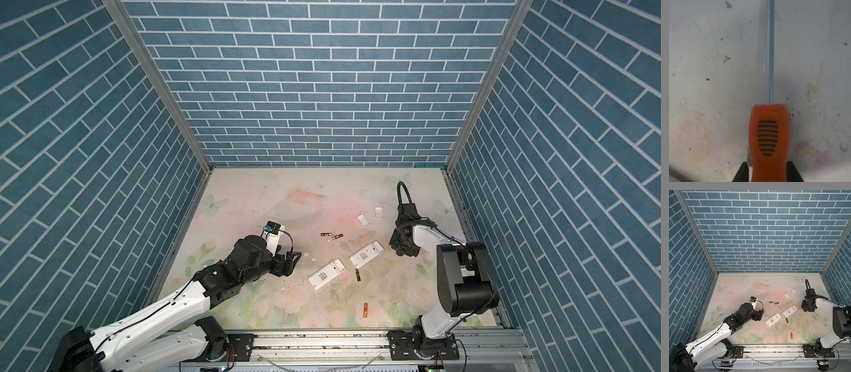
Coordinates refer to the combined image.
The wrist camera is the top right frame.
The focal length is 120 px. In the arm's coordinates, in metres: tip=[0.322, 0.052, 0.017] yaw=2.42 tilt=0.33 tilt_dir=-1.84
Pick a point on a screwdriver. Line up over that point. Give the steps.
Screwdriver: at (768, 134)
Going straight down, the gripper lands at: (764, 168)
Offset right in the image ≈ 0.006 m
Offset up in the image ≈ 0.034 m
Image right, in the arm's axes = (cos(yaw), sin(yaw)) = (cos(2.42), sin(2.42)) = (-0.751, 0.661)
Image up, in the arm's axes = (-sin(yaw), cos(yaw)) = (-0.661, -0.751)
Move = offset right * image right + offset up * image up = 0.006 * (-0.751, 0.661) + 0.034 * (-0.661, -0.751) = (-0.027, -0.022) m
Goal = tip + move = (0.322, 0.052) + (-0.027, -0.022) = (0.295, 0.030) m
Length of the move = sqrt((-0.027)^2 + (-0.022)^2) = 0.035 m
Lined up to begin with (within 0.02 m)? 0.035 >= 0.02, so no
